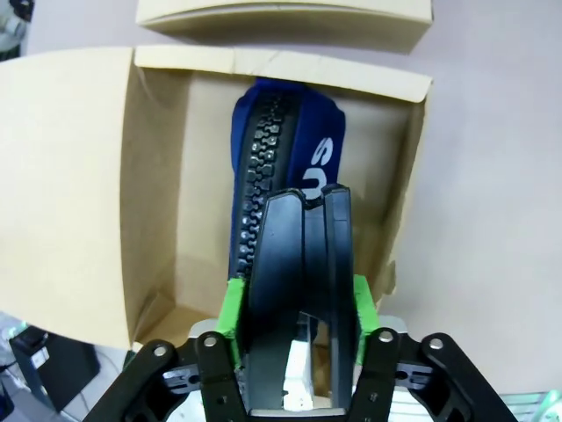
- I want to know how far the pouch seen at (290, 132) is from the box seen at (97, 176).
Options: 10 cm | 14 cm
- 14 cm
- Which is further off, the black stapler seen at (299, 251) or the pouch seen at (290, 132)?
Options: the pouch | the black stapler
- the pouch
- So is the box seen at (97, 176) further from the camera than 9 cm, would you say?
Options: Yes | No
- Yes
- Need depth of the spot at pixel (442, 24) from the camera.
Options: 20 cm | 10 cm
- 20 cm
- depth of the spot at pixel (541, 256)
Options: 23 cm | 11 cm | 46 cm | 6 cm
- 23 cm
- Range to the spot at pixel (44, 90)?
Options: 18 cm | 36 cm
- 18 cm
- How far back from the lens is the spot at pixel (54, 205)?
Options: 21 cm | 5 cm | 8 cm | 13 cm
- 21 cm
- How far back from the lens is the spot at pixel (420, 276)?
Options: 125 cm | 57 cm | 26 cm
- 26 cm
